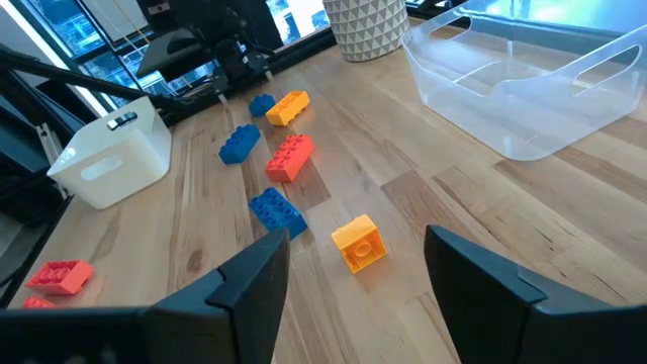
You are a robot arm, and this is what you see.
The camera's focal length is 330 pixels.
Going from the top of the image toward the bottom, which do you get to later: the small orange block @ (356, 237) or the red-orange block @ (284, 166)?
The small orange block
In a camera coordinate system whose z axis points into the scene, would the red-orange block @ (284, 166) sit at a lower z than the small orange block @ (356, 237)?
No
